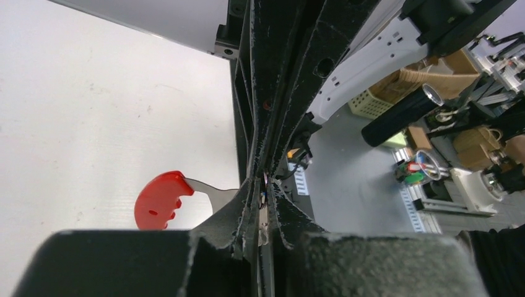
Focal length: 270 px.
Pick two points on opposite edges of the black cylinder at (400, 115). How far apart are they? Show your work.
True size: about 6.5 cm
Opposite edges: (394, 105), (407, 125)
Apparent size = sqrt((407 - 394)^2 + (125 - 105)^2) = 24 px
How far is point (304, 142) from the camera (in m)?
0.534
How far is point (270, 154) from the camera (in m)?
0.152
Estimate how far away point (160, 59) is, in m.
0.555
